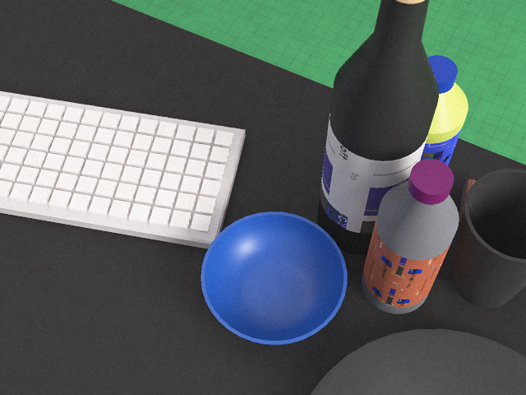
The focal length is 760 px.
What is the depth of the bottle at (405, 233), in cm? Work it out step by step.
Physical size ≈ 5.7 cm
Endpoints: (374, 223), (448, 248)
Size in the image = √((448 - 374)² + (248 - 223)²) = 78 px
Distance from the camera = focal length × physical size / size in the image = 760 × 5.7 / 78 = 55.5 cm
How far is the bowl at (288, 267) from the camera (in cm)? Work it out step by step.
Physical size ≈ 12.0 cm
Endpoints: (215, 316), (332, 239)
Size in the image = √((332 - 215)² + (316 - 239)²) = 140 px
Distance from the camera = focal length × physical size / size in the image = 760 × 12.0 / 140 = 65.1 cm
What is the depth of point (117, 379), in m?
0.63
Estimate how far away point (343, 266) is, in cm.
64.4
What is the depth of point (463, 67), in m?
1.71
